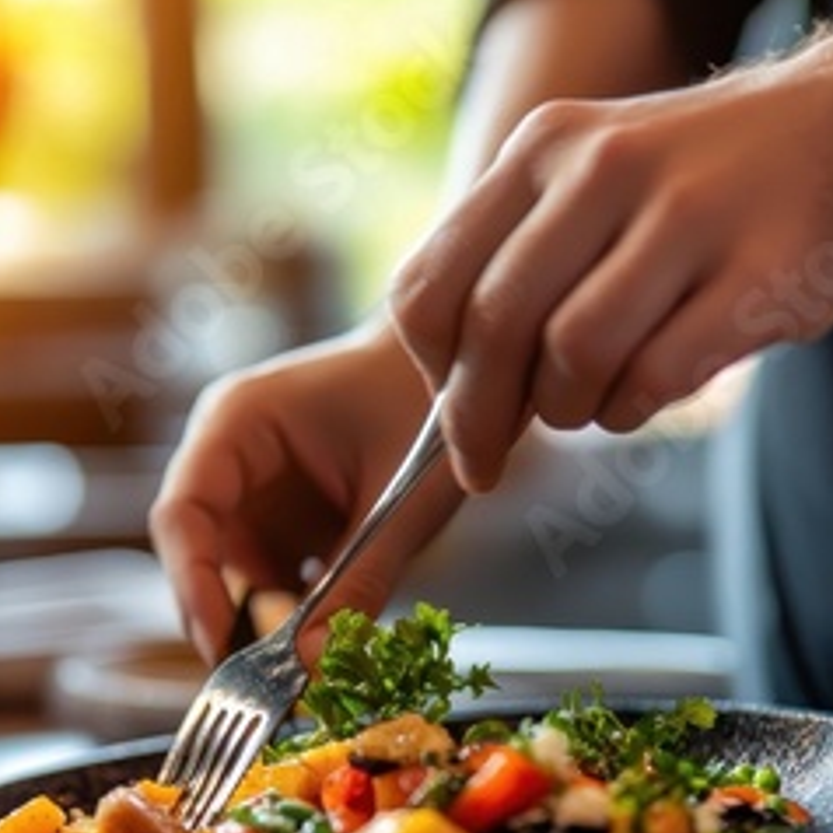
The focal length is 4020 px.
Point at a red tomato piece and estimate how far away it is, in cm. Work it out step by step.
Position in the image: (498, 789)
Endpoints: (456, 824), (533, 761)
Size in the image = √((533 - 456)² + (824 - 761)²) = 99 px
Real size ≈ 2.6 cm
Distance = focal length · real size / size in the image = 4020 · 2.6 / 99 = 105.6 cm
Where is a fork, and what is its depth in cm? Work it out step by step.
Position in the image: (271, 666)
Endpoints: (176, 810), (442, 393)
Size in the image = √((442 - 176)² + (810 - 393)²) = 495 px
Real size ≈ 14.7 cm
Distance = focal length · real size / size in the image = 4020 · 14.7 / 495 = 119.4 cm
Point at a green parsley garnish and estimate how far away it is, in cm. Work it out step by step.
Position in the image: (390, 670)
Endpoints: (306, 694), (488, 670)
Size in the image = √((488 - 306)² + (694 - 670)²) = 184 px
Real size ≈ 5.3 cm
Distance = focal length · real size / size in the image = 4020 · 5.3 / 184 = 115.8 cm
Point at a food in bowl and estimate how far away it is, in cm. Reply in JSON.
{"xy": [411, 799], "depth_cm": 107.8}
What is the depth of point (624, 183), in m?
1.076
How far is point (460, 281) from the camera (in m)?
1.110
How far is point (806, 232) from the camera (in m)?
1.102
